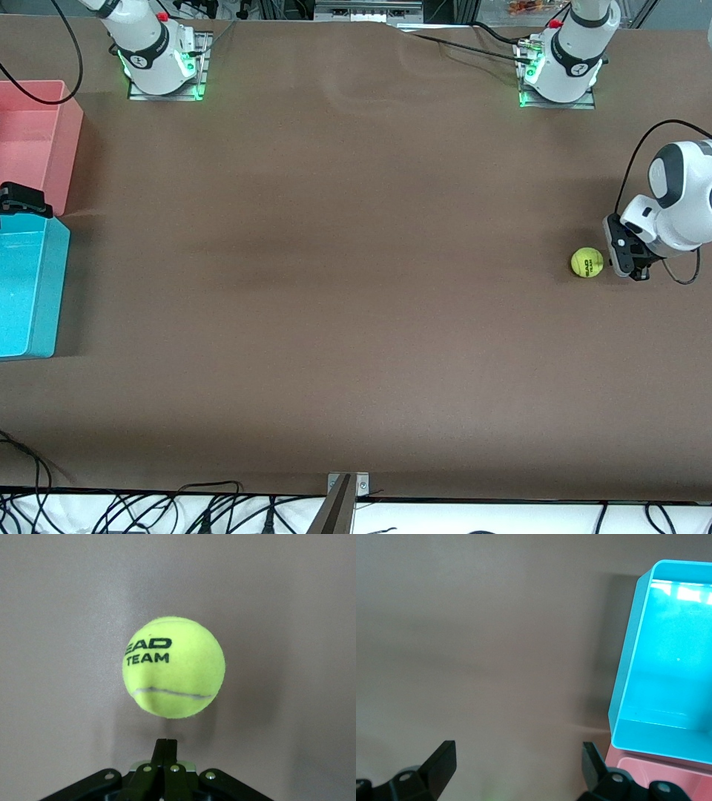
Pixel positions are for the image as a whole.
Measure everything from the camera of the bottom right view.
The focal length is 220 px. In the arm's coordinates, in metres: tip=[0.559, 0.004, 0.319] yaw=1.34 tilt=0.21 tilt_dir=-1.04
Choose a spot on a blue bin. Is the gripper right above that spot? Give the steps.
Blue bin: at (628, 662)
Spot straight below the gripper: (551, 658)
Error right in the picture ≈ 0.138 m
Error up in the picture ≈ 0.014 m
Picture right, in the arm's axes = (cos(yaw), sin(yaw)) = (cos(1.34), sin(1.34)) = (0.229, 0.973)
Picture up, in the arm's axes = (-sin(yaw), cos(yaw)) = (-0.973, 0.229)
Move = error right * picture right + error up * picture up = 0.138 * (0.229, 0.973) + 0.014 * (-0.973, 0.229) = (0.018, 0.137) m
Goal = tip + move = (0.559, 0.004) + (0.018, 0.137) = (0.577, 0.141) m
Distance to move = sqrt(0.018^2 + 0.137^2) = 0.138 m
Lined up (within 0.02 m)? 0.138 >= 0.02, so no
